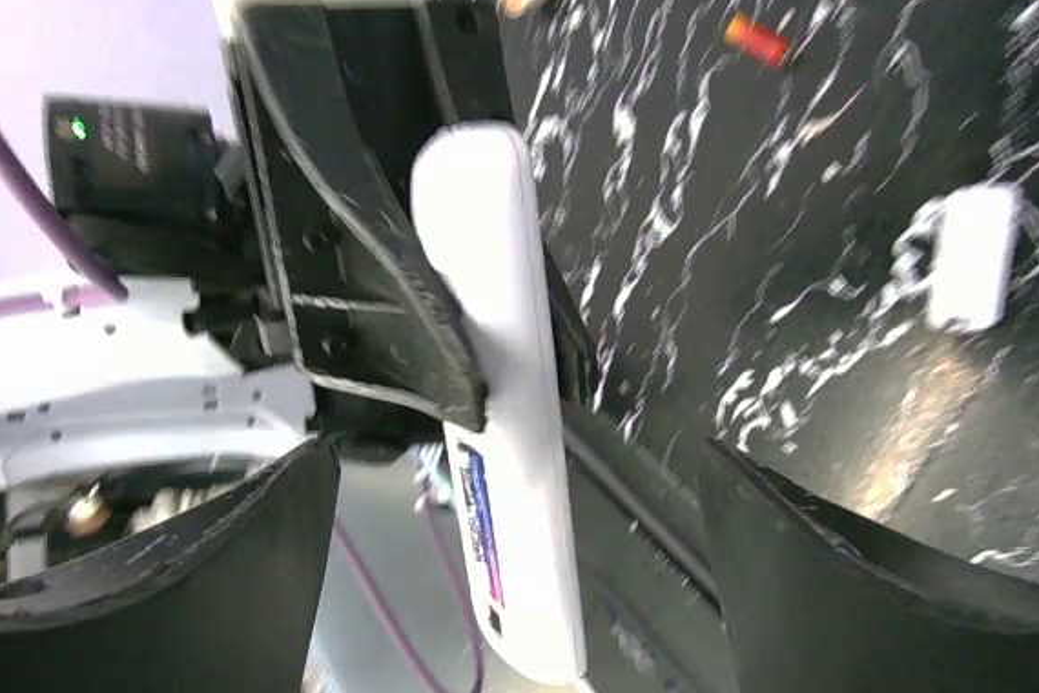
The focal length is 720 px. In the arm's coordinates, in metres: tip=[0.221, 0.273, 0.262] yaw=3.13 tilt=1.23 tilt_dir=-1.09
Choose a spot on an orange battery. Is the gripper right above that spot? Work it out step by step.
Orange battery: pixel (746, 33)
Where the gripper would land: (997, 446)
Gap right in the picture ≈ -0.100 m
Gap up in the picture ≈ 0.225 m
Picture right, in the arm's axes = (cos(yaw), sin(yaw)) = (cos(3.13), sin(3.13)) = (-1.000, 0.012)
Picture up, in the arm's axes = (-sin(yaw), cos(yaw)) = (-0.012, -1.000)
Move = gap right × picture right + gap up × picture up = -0.100 × (-1.000, 0.012) + 0.225 × (-0.012, -1.000) = (0.097, -0.226) m
Goal = tip + move = (0.221, 0.273) + (0.097, -0.226) = (0.318, 0.047) m
Distance to move = √(0.097² + (-0.226)²) = 0.246 m
Lined up (within 0.02 m)? 0.246 ≥ 0.02, so no
